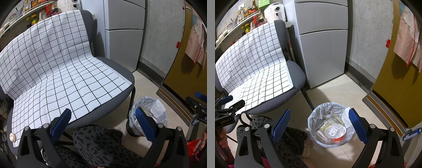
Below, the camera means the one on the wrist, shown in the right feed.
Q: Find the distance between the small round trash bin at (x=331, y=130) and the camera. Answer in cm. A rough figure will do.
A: 46cm
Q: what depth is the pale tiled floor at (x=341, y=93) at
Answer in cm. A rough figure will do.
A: 86cm
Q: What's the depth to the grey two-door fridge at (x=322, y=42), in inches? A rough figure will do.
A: 23in
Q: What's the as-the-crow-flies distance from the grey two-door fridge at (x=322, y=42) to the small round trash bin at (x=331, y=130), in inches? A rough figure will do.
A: 27in
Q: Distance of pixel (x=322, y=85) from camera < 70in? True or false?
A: true
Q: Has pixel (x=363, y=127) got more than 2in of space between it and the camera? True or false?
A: true
